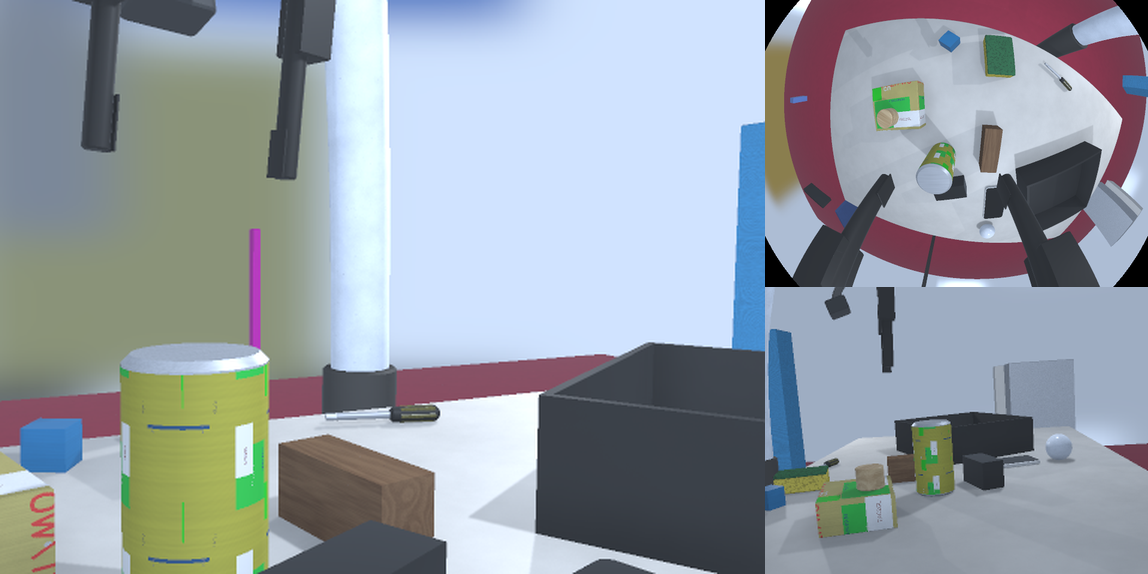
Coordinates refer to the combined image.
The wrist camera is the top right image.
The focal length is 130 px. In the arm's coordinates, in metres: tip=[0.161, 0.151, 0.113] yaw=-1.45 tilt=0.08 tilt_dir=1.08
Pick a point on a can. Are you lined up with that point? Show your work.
Can: pixel (937, 169)
Spot straight below the gripper: (956, 129)
Error right in the image ≈ -0.025 m
Error up in the image ≈ -0.039 m
Image right, in the arm's axes = (cos(yaw), sin(yaw)) = (cos(-1.45), sin(-1.45)) = (0.121, -0.993)
Image up, in the arm's axes = (-sin(yaw), cos(yaw)) = (0.993, 0.121)
Move = error right × image right + error up × image up = -0.025 × (0.121, -0.993) + (-0.039) × (0.993, 0.121) = (-0.042, 0.020) m
Goal = tip + move = (0.161, 0.151) + (-0.042, 0.020) = (0.119, 0.171) m
Length of the move = √((-0.042)² + 0.020²) = 0.047 m
Lined up (within 0.02 m)? 0.047 ≥ 0.02, so no
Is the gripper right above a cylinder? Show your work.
Cylinder: pixel (887, 117)
Spot straight below the gripper: (956, 129)
Error right in the image ≈ -0.133 m
Error up in the image ≈ 0.042 m
Image right, in the arm's axes = (cos(yaw), sin(yaw)) = (cos(-1.45), sin(-1.45)) = (0.121, -0.993)
Image up, in the arm's axes = (-sin(yaw), cos(yaw)) = (0.993, 0.121)
Move = error right × image right + error up × image up = -0.133 × (0.121, -0.993) + 0.042 × (0.993, 0.121) = (0.026, 0.137) m
Goal = tip + move = (0.161, 0.151) + (0.026, 0.137) = (0.187, 0.288) m
Length of the move = √(0.026² + 0.137²) = 0.139 m
Lined up (within 0.02 m)? 0.139 ≥ 0.02, so no
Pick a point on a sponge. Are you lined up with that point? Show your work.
Sponge: pixel (998, 56)
Spot straight below the gripper: (956, 129)
Error right in the image ≈ 0.092 m
Error up in the image ≈ 0.168 m
Image right, in the arm's axes = (cos(yaw), sin(yaw)) = (cos(-1.45), sin(-1.45)) = (0.121, -0.993)
Image up, in the arm's axes = (-sin(yaw), cos(yaw)) = (0.993, 0.121)
Move = error right × image right + error up × image up = 0.092 × (0.121, -0.993) + 0.168 × (0.993, 0.121) = (0.178, -0.071) m
Goal = tip + move = (0.161, 0.151) + (0.178, -0.071) = (0.339, 0.080) m
Length of the move = √(0.178² + (-0.071)²) = 0.192 m
Lined up (within 0.02 m)? 0.192 ≥ 0.02, so no
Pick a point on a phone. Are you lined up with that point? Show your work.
Phone: pixel (993, 203)
Spot straight below the gripper: (956, 129)
Error right in the image ≈ 0.113 m
Error up in the image ≈ -0.228 m
Image right, in the arm's axes = (cos(yaw), sin(yaw)) = (cos(-1.45), sin(-1.45)) = (0.121, -0.993)
Image up, in the arm's axes = (-sin(yaw), cos(yaw)) = (0.993, 0.121)
Move = error right × image right + error up × image up = 0.113 × (0.121, -0.993) + (-0.228) × (0.993, 0.121) = (-0.213, -0.140) m
Goal = tip + move = (0.161, 0.151) + (-0.213, -0.140) = (-0.052, 0.011) m
Length of the move = √((-0.213)² + (-0.140)²) = 0.255 m
Lined up (within 0.02 m)? 0.255 ≥ 0.02, so no
